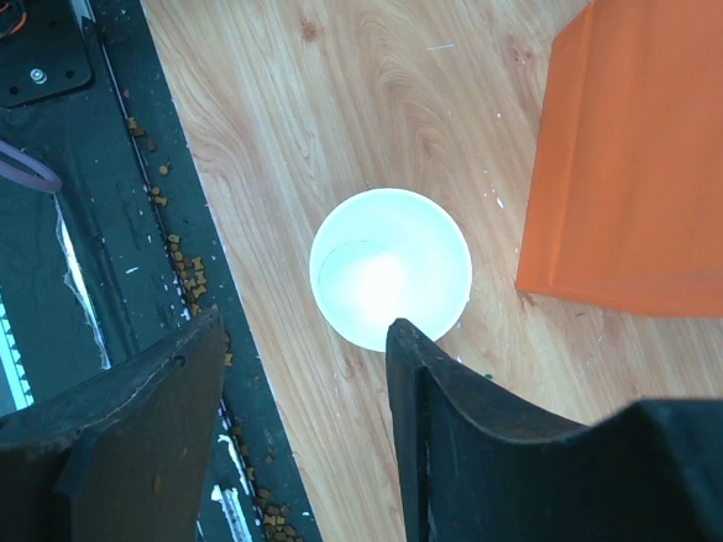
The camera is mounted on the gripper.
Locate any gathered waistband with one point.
No gathered waistband in view
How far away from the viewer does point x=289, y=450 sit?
38.8 centimeters
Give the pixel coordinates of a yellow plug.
No yellow plug in this image
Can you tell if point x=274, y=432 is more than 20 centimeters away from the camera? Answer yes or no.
Yes
